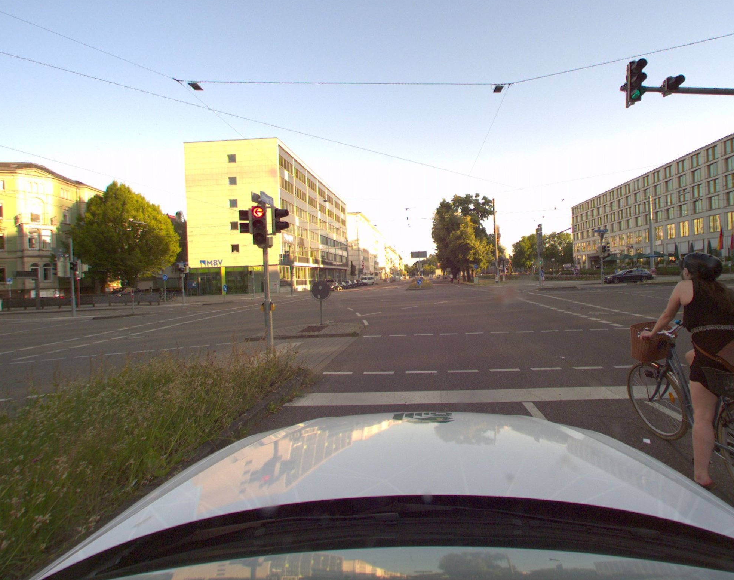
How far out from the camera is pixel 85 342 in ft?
44.8

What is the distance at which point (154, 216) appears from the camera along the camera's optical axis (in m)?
53.7

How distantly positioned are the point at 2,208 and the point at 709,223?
108243 millimetres

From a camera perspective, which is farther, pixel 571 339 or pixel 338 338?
pixel 338 338

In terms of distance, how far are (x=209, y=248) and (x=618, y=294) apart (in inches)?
2118

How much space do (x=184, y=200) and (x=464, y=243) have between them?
140 ft

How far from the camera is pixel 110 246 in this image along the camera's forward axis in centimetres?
4857

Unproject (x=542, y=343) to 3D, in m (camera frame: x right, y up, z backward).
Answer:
(3.99, -1.20, -7.73)

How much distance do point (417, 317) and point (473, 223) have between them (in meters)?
53.4

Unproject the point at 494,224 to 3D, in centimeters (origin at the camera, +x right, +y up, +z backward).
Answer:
(1868, 923, -4994)

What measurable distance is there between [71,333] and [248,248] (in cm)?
4073

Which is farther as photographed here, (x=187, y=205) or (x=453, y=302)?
(x=187, y=205)

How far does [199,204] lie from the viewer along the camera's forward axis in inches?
2258

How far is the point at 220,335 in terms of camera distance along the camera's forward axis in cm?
1250

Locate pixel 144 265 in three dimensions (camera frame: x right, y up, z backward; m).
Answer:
(-29.34, 3.39, -53.71)

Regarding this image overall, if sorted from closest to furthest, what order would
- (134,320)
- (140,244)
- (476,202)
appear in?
(134,320) < (140,244) < (476,202)

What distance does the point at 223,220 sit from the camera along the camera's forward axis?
56.9 m

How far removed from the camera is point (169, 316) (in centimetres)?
2150

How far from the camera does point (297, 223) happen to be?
63158mm

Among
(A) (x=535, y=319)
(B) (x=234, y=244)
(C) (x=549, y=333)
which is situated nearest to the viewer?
(C) (x=549, y=333)

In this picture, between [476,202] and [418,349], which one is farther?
[476,202]

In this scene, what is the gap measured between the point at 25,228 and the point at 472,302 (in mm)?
55890

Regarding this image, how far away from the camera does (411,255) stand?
45721mm
